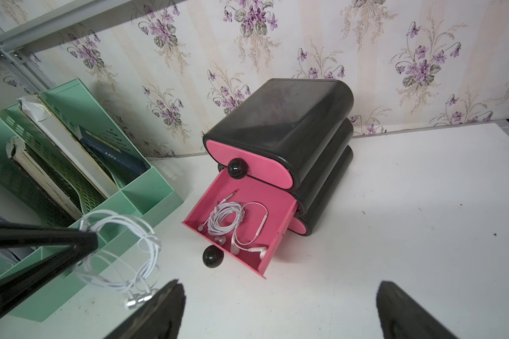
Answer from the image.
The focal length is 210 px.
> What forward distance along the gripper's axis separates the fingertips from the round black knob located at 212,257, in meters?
0.154 meters
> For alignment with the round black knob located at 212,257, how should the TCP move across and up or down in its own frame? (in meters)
0.094 meters to the left / 0.144 meters down
